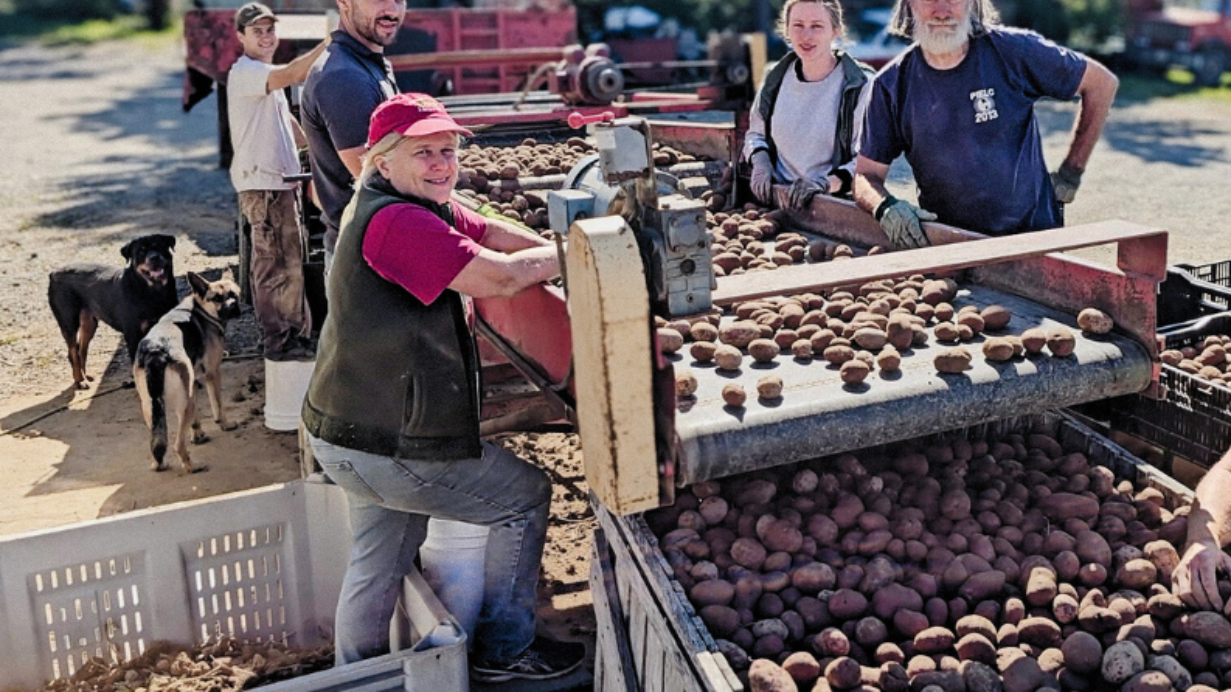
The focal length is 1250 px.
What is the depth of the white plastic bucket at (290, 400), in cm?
610.2
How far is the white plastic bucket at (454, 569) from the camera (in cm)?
369.5
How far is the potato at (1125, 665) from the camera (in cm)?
273.6
